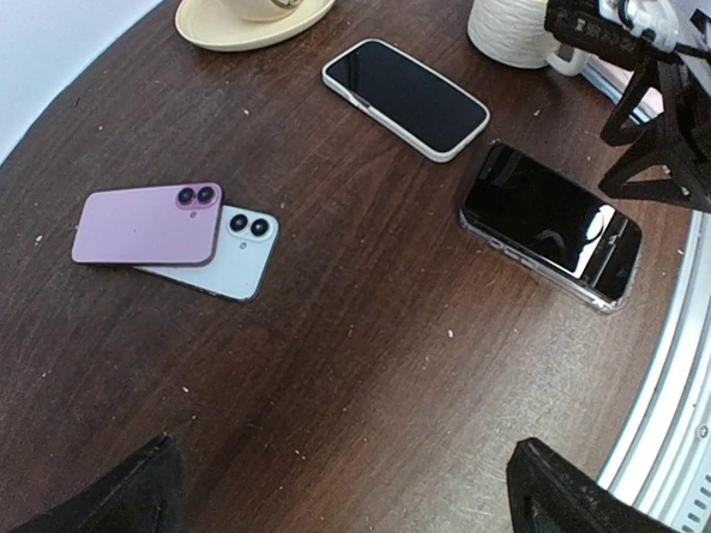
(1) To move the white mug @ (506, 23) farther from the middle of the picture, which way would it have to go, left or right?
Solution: right
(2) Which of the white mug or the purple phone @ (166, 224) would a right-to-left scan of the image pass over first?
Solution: the white mug
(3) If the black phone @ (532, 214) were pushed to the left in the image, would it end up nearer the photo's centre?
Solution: yes
